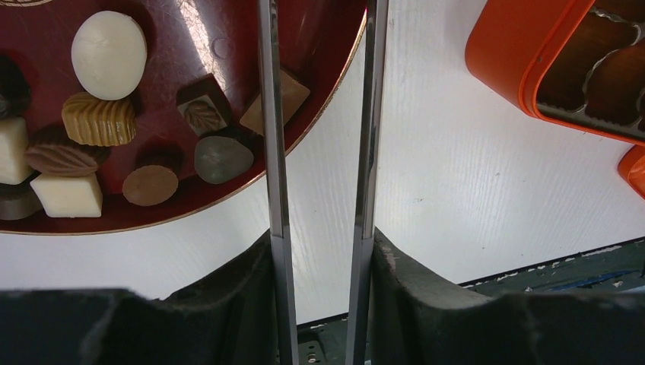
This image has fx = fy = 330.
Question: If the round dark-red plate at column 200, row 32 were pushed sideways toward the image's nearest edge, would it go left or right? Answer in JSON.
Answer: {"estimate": "left"}

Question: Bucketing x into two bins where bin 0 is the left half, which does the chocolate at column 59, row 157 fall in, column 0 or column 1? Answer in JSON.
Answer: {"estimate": "column 0"}

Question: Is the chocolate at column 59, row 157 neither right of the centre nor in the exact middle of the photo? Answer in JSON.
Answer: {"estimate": "yes"}

